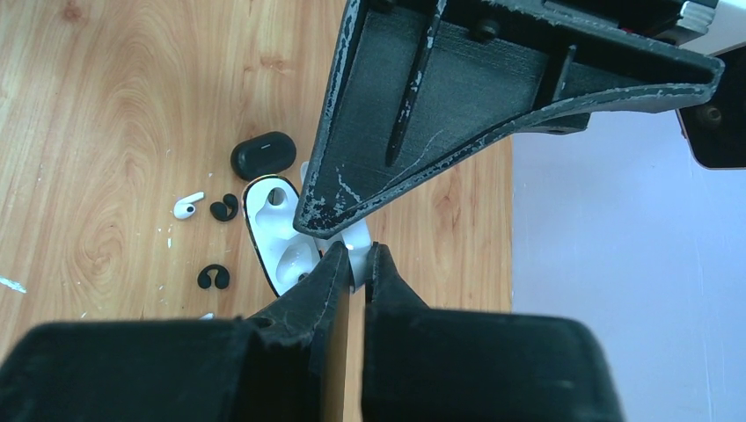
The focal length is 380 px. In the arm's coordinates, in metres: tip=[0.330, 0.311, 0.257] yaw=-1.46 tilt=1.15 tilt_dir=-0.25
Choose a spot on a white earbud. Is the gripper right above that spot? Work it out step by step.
White earbud: at (185, 208)
Spot straight below the gripper: (197, 260)
Gap right in the image ≈ -0.015 m
Gap up in the image ≈ 0.045 m
Image right, in the arm's axes = (cos(yaw), sin(yaw)) = (cos(-1.46), sin(-1.46)) = (0.111, -0.994)
Image up, in the arm's axes = (-sin(yaw), cos(yaw)) = (0.994, 0.111)
Move = gap right × image right + gap up × image up = -0.015 × (0.111, -0.994) + 0.045 × (0.994, 0.111) = (0.043, 0.020) m
Goal = tip + move = (0.330, 0.311) + (0.043, 0.020) = (0.373, 0.331) m
Distance to move = √(0.043² + 0.020²) = 0.047 m
Lined up (within 0.02 m)? 0.047 ≥ 0.02, so no
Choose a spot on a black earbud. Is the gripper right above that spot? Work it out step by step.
Black earbud: at (223, 276)
Spot straight below the gripper: (197, 260)
Gap right in the image ≈ 0.021 m
Gap up in the image ≈ -0.013 m
Image right, in the arm's axes = (cos(yaw), sin(yaw)) = (cos(-1.46), sin(-1.46)) = (0.111, -0.994)
Image up, in the arm's axes = (-sin(yaw), cos(yaw)) = (0.994, 0.111)
Move = gap right × image right + gap up × image up = 0.021 × (0.111, -0.994) + (-0.013) × (0.994, 0.111) = (-0.011, -0.022) m
Goal = tip + move = (0.330, 0.311) + (-0.011, -0.022) = (0.319, 0.289) m
Distance to move = √((-0.011)² + (-0.022)²) = 0.025 m
Lined up (within 0.02 m)? 0.025 ≥ 0.02, so no
